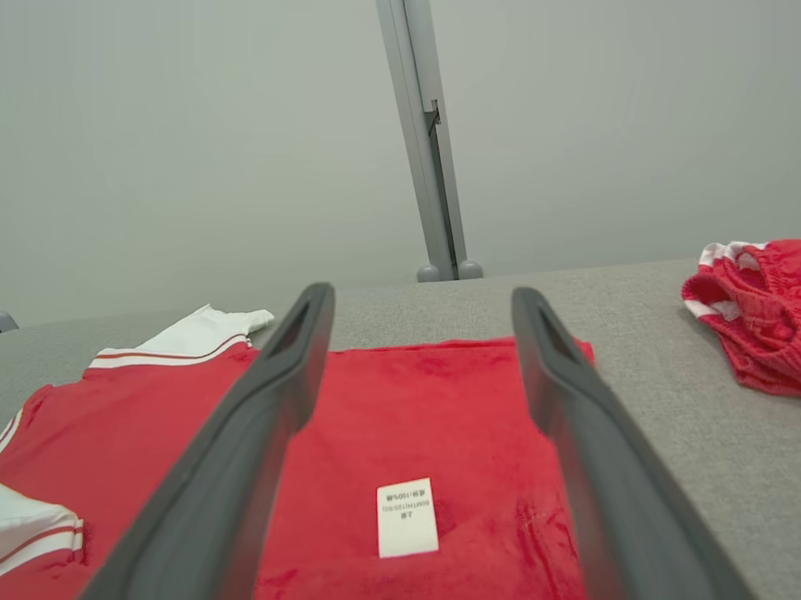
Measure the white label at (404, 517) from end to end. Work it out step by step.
Physical size ~ 2.9 cm
Edges: (400, 484), (409, 553)
Apparent size = sqrt((409 - 400)**2 + (553 - 484)**2) = 70 px
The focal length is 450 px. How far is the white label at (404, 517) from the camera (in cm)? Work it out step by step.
Distance = focal length * physical size / apparent size = 450 * 2.9 / 70 = 18.6 cm
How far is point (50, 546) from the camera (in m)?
0.228
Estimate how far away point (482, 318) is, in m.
0.376
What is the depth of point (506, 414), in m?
0.267
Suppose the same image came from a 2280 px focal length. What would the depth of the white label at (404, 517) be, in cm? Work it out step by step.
Distance = focal length * physical size / apparent size = 2280 * 2.9 / 70 = 94.5 cm
